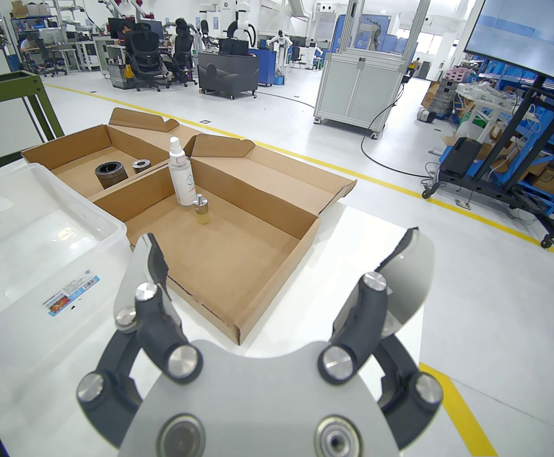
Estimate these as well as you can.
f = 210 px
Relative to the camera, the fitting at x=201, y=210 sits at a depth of 39.8 centimeters.
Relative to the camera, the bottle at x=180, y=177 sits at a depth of 39.7 centimeters.
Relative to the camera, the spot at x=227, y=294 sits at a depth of 31.2 centimeters.
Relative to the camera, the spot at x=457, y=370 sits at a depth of 77.7 centimeters.
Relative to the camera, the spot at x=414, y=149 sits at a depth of 251.1 centimeters.
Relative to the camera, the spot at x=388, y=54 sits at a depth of 217.0 centimeters.
